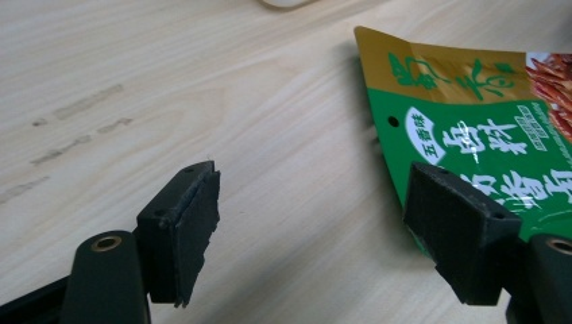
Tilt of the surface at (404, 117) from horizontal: 10°
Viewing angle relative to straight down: 29°
